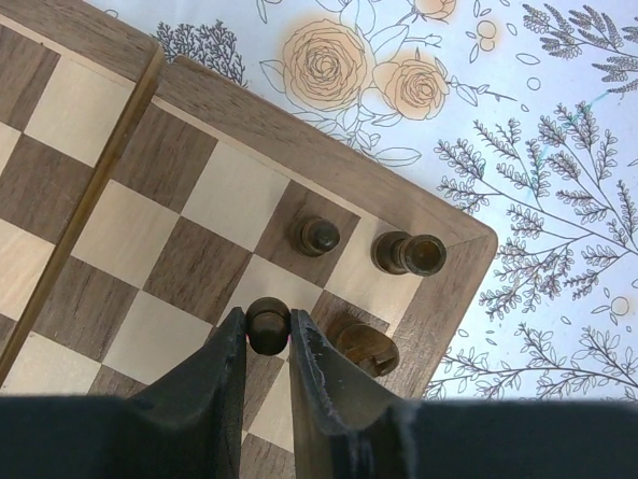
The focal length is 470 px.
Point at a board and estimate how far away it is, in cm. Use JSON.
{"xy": [158, 234], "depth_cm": 16.9}
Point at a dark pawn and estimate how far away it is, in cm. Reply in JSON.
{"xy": [269, 312], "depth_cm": 14.1}
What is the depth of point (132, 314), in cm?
16.9
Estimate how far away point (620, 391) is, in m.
0.22
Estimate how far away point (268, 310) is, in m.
0.14
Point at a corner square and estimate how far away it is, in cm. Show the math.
Location: (202, 263)
Edge pixels: (161, 252), (234, 289)
Span in pixels = sqrt((234 - 161)^2 + (289 - 252)^2) = 82 px
Real span: about 3.0 cm
Distance from the camera = focal length * real span / span in pixels = 470 * 3.0 / 82 = 17.2 cm
